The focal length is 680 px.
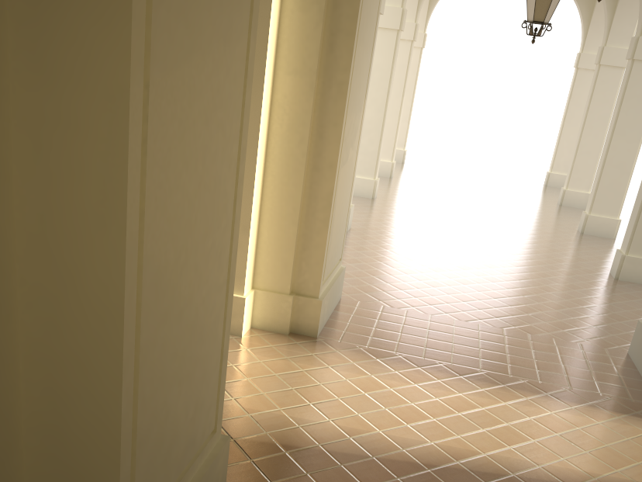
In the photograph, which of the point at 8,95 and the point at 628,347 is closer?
the point at 8,95

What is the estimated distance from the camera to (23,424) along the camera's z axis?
276 cm

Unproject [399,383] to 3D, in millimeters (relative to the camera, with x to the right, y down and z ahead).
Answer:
(752, 1346, 6371)

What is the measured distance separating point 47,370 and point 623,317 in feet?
28.3

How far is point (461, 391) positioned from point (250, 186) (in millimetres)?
2818

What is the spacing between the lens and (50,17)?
236cm

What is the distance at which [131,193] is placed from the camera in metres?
2.47

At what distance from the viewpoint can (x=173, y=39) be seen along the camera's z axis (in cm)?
265

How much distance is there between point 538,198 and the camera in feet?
64.4

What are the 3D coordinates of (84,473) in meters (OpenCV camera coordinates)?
(-1.01, 0.98, 2.76)

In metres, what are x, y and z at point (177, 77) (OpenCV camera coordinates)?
(-0.55, -0.63, 2.74)

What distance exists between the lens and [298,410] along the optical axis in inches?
219

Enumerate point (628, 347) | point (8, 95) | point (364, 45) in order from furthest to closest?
point (628, 347), point (364, 45), point (8, 95)

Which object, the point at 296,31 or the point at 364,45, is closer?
the point at 296,31

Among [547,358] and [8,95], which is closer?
[8,95]

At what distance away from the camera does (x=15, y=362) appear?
105 inches

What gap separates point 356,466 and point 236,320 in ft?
8.25

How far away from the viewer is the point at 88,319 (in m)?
2.59

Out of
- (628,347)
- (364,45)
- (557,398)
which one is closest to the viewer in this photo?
(557,398)

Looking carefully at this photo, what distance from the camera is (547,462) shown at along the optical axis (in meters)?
5.27

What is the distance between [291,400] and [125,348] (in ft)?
10.9

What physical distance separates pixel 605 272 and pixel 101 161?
11.1 metres

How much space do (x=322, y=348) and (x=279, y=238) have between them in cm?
121
